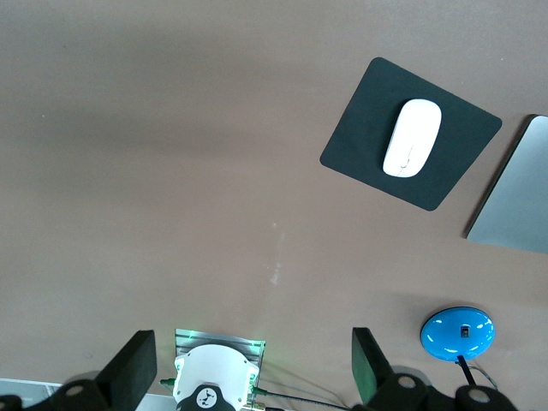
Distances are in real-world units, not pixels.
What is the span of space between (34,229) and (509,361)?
978 mm

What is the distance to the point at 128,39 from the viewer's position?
418 mm

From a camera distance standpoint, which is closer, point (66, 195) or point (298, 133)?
point (298, 133)

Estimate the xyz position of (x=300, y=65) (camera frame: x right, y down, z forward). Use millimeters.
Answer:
(30, -185, 426)

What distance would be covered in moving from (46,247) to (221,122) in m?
0.413

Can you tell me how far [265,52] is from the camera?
1.374ft

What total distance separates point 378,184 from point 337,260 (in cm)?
15.8

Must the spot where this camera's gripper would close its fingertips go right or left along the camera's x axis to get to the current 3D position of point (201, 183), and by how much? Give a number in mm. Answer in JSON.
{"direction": "left", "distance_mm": 107}

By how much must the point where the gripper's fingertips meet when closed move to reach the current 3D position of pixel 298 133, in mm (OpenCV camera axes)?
(41, -170, 307)

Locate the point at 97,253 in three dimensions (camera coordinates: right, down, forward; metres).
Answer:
(-0.327, 0.081, 0.601)

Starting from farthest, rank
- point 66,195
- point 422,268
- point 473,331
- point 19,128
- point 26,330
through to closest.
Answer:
point 26,330
point 473,331
point 422,268
point 66,195
point 19,128

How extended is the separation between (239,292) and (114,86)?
1.328 ft

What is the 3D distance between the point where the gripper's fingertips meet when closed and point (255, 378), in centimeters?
65.7

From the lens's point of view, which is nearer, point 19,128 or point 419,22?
point 419,22

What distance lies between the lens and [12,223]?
0.574m

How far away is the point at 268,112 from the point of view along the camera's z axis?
45.7 cm

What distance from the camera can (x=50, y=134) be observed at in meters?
0.486

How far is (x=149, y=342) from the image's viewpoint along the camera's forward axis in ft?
0.472

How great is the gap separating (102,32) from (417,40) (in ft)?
1.293

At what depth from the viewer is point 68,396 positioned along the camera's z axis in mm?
100

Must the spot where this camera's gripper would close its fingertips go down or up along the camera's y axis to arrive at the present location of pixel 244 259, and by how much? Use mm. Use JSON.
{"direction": "down", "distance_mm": 28}

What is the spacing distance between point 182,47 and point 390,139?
0.298 m

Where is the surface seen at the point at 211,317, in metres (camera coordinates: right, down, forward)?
(-0.133, 0.220, 0.673)

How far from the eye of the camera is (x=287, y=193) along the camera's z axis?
521mm

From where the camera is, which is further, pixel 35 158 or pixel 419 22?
pixel 35 158

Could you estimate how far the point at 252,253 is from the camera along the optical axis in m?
0.584

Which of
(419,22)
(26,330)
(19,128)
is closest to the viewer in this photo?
(419,22)
